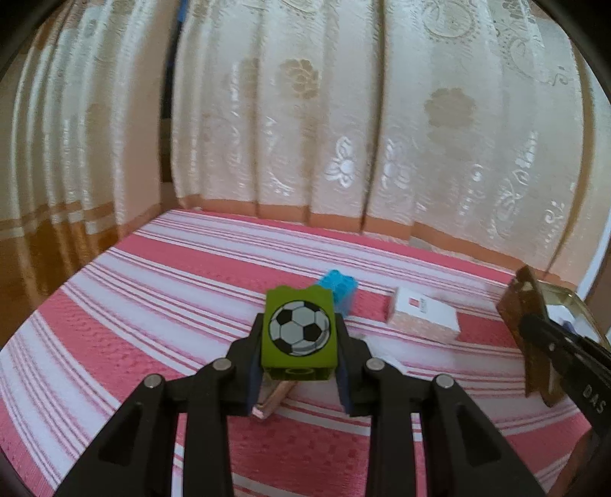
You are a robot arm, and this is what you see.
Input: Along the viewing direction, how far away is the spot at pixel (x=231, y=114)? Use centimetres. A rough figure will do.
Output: 33 cm.
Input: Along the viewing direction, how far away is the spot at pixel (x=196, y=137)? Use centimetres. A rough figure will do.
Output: 36 cm.
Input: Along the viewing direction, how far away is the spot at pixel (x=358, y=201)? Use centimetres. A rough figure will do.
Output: 37 cm.
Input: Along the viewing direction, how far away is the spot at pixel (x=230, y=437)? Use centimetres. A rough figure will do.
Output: 12 cm.
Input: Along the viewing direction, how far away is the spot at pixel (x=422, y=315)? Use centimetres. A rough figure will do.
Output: 20 cm.
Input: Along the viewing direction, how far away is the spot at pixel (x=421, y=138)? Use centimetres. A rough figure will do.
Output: 29 cm.
